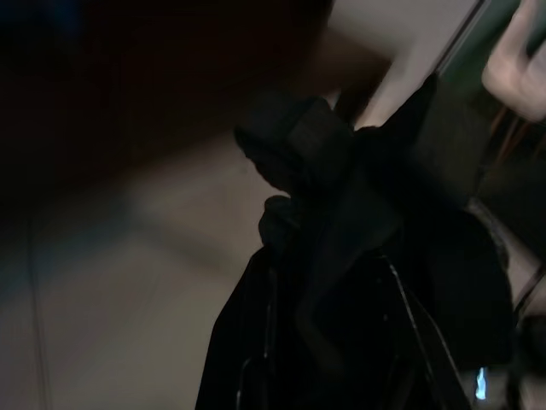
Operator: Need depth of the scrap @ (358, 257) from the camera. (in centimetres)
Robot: about 8.7 cm
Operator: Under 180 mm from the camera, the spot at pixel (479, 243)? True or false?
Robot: true
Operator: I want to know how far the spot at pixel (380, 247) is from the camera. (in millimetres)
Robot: about 89 mm
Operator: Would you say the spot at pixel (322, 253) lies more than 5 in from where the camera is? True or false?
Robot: false
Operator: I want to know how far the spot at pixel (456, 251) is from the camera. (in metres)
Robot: about 0.090 m
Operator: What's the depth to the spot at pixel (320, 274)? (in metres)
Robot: about 0.082 m
